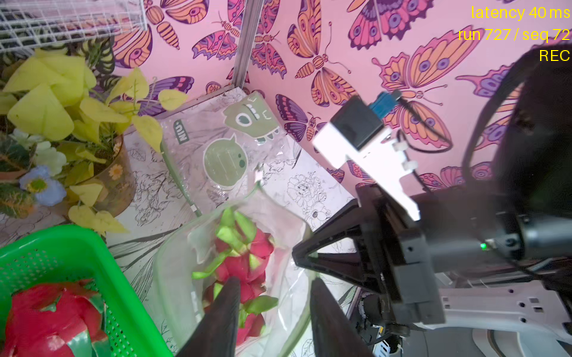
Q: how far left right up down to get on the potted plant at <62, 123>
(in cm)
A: left: 27.4 cm; up: 2.7 cm
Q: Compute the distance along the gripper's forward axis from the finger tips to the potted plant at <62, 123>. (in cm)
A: 19.4 cm
